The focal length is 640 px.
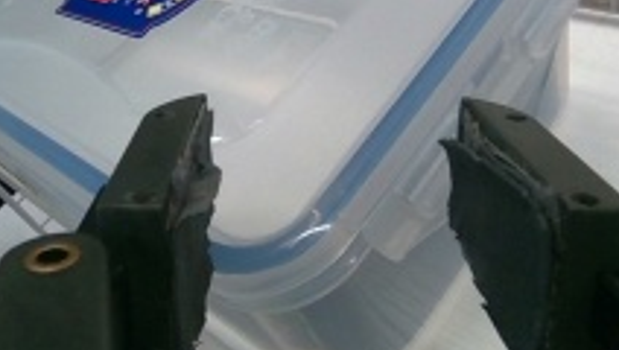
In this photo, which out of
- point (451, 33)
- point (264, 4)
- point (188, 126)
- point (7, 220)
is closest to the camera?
point (188, 126)

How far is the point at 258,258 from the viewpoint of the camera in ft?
0.32

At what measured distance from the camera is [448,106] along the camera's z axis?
10.1 centimetres

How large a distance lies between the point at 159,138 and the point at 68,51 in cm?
9.3

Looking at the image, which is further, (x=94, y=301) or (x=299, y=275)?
(x=299, y=275)

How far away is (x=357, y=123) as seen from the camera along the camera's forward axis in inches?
4.49

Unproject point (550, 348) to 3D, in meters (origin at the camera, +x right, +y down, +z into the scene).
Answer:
(0.029, 0.021, 0.081)

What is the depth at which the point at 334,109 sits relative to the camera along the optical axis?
0.12 m

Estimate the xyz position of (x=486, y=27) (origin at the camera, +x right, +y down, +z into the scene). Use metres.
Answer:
(0.034, -0.029, 0.123)

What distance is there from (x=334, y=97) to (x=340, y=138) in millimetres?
10

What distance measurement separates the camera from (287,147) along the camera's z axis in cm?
11.6

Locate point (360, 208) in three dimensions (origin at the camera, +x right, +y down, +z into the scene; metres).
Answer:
(0.008, 0.005, 0.108)

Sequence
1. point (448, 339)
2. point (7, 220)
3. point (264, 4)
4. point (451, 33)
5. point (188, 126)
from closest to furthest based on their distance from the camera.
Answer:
point (188, 126)
point (451, 33)
point (264, 4)
point (448, 339)
point (7, 220)

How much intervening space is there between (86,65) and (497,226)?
113 millimetres

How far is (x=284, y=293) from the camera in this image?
107mm

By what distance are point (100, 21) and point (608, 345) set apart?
145 mm

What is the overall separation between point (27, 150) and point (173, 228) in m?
0.09

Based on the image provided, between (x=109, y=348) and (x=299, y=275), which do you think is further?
(x=299, y=275)

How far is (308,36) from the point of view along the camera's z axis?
13.4 centimetres

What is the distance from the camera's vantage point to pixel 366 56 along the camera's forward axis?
12.3cm

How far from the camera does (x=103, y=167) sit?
0.408 ft

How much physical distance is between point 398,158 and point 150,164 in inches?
1.87

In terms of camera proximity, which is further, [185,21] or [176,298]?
[185,21]
